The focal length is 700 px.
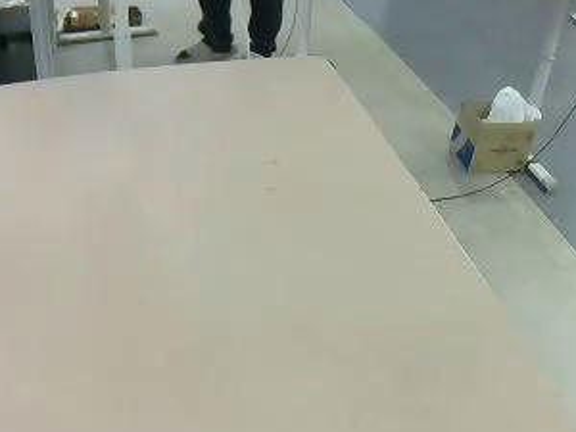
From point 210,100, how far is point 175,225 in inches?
12.17

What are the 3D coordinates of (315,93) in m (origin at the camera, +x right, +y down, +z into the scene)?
(0.044, -0.196, 1.081)

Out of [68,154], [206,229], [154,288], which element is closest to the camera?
[154,288]

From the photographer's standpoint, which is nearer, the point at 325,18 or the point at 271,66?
the point at 271,66

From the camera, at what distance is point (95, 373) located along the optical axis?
60.9cm

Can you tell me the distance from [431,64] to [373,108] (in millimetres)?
648

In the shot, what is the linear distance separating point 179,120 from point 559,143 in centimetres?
240.9

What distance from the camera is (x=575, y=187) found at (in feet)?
8.735

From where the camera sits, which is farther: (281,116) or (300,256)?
(281,116)

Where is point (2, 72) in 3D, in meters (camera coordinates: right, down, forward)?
(-1.273, -0.672, 2.877)

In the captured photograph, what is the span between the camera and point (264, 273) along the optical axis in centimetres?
73.3

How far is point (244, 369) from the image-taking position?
24.61 inches

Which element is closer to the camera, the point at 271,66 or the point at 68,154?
the point at 68,154

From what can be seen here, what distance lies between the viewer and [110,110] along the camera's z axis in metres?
1.003

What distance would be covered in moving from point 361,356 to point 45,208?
0.426m

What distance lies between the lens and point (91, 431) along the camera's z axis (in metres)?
0.556

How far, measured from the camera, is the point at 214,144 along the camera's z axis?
36.81 inches

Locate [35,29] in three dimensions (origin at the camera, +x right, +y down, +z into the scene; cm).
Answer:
(-93.4, -71.2, 239.6)

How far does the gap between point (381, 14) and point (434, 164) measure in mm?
1635

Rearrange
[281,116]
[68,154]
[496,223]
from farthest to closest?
1. [496,223]
2. [281,116]
3. [68,154]

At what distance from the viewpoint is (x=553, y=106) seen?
10.630ft

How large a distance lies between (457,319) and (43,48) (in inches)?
87.28

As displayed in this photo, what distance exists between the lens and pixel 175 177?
869 mm
